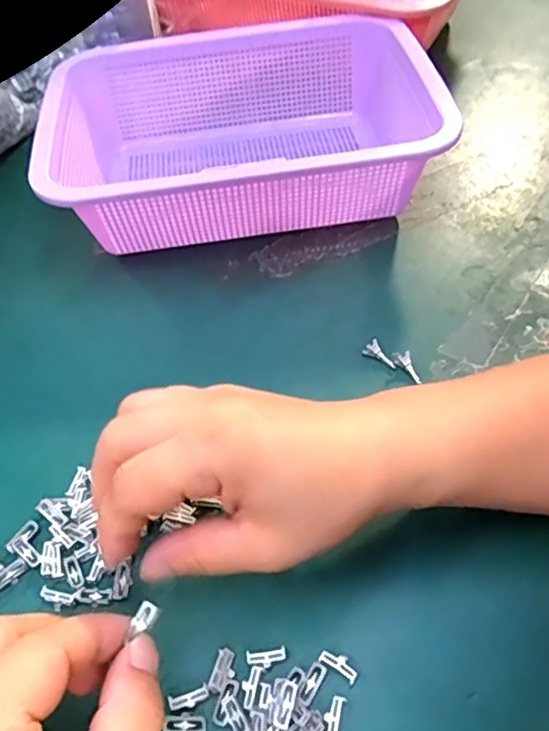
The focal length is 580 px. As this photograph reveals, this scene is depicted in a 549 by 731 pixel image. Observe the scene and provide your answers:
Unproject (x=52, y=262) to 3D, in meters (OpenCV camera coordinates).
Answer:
(-0.155, -0.072, 0.404)

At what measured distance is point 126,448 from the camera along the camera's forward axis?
218 millimetres

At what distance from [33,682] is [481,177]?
41.9cm

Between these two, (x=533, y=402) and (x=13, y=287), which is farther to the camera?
(x=13, y=287)

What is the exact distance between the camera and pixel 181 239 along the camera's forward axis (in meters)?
0.403

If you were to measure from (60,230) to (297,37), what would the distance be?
0.765ft

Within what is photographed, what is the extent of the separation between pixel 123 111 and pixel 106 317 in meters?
0.199

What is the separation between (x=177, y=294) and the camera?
1.240 feet

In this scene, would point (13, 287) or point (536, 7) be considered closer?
point (13, 287)

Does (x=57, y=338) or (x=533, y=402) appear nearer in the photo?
(x=533, y=402)

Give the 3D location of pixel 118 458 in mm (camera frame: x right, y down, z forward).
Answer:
(-59, 36, 219)

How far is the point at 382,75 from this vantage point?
0.444 meters

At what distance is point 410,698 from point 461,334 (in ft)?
0.645

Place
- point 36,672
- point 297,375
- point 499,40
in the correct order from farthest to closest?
point 499,40, point 297,375, point 36,672

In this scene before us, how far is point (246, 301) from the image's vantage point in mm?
371

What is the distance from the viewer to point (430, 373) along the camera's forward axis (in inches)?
12.97

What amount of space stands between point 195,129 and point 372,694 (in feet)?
1.406

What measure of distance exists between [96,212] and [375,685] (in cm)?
29.9

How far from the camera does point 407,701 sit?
23.1 cm

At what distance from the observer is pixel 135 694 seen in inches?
7.25

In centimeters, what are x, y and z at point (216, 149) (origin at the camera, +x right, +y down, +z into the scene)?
(-4.8, -18.0, 48.3)

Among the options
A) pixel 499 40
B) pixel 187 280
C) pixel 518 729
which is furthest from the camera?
pixel 499 40

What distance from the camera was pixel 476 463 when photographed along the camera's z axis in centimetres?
22.1
